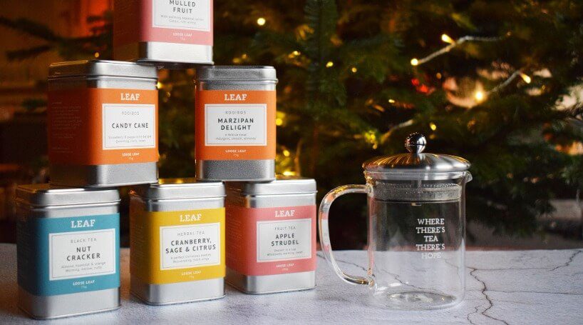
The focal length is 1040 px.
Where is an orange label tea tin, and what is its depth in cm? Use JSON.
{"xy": [102, 123], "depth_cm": 85.2}
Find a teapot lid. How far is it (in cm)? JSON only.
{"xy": [416, 160], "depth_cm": 83.3}
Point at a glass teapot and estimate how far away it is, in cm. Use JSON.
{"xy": [410, 228], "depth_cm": 84.2}
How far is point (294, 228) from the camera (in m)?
0.910
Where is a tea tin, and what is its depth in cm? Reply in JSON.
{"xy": [68, 250], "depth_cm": 82.5}
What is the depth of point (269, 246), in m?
0.901
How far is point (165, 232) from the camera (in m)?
0.854
